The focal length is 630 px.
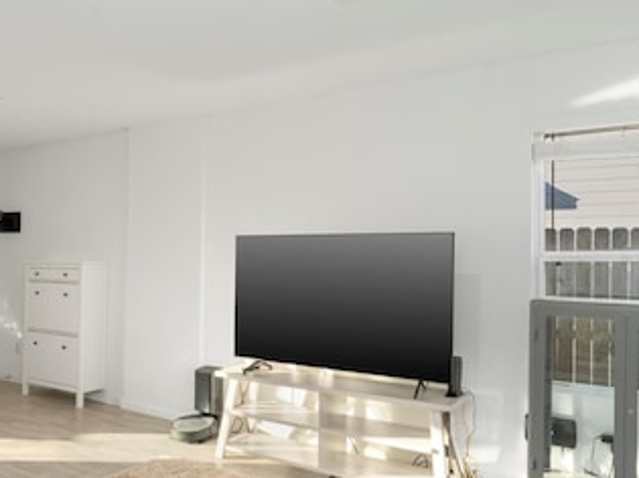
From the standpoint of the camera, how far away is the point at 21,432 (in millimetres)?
4464

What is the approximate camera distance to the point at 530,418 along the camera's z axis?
10.8 feet

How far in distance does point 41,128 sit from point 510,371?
14.0 ft

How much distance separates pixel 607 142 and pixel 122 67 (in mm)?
2732

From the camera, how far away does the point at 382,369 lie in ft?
12.0

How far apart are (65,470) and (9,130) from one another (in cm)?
319

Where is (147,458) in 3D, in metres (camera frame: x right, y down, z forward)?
(-1.13, 1.44, 4.00)

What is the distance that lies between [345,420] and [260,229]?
60.2 inches

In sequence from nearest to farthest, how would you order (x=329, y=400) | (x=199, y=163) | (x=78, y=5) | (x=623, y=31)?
(x=78, y=5), (x=623, y=31), (x=329, y=400), (x=199, y=163)

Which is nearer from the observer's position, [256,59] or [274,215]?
[256,59]

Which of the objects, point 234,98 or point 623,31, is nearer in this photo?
point 623,31

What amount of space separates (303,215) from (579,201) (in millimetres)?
1744

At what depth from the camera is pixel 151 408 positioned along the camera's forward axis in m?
5.19

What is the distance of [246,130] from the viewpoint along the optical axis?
186 inches

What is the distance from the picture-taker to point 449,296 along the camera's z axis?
11.5 ft

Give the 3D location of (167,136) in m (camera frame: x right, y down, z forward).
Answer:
(-1.28, -0.85, 5.16)

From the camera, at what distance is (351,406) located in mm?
4042

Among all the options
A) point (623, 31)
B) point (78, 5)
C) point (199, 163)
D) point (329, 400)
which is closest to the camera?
point (78, 5)

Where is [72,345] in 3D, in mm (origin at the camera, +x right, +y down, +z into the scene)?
(-2207, 947, 5405)

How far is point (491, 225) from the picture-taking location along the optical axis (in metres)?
3.76

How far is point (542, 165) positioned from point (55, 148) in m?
4.59

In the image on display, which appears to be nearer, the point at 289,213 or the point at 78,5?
the point at 78,5

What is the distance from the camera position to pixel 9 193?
254 inches
